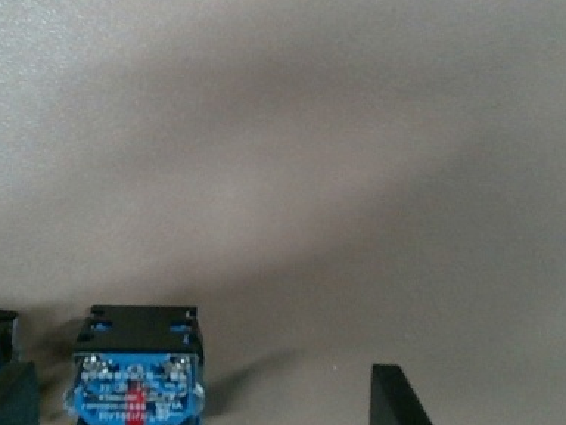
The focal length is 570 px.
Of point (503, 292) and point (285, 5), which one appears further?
point (503, 292)

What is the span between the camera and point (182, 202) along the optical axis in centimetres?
16.9

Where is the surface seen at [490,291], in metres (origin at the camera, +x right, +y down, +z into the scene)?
(0.066, 0.025, 0.190)

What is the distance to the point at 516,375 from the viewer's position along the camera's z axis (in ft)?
0.656

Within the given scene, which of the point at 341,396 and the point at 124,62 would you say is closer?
the point at 124,62

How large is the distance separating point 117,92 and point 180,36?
24mm

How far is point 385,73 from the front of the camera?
16.7 cm

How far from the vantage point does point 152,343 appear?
0.157 m

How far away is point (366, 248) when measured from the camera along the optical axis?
0.181m

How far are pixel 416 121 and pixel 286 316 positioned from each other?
0.072m

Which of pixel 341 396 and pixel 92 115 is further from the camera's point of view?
pixel 341 396

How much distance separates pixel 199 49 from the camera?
6.21 inches

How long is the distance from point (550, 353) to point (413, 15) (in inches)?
4.77

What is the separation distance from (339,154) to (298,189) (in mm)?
16

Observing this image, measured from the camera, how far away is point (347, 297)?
184 mm

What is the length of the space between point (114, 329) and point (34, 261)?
0.109 ft

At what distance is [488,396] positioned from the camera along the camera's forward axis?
0.658 feet

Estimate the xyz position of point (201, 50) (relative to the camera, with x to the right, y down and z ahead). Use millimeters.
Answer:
(-23, -46, 158)

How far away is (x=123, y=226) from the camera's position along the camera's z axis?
168 mm

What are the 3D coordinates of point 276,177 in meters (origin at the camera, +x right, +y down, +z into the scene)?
(-0.002, -0.011, 0.171)
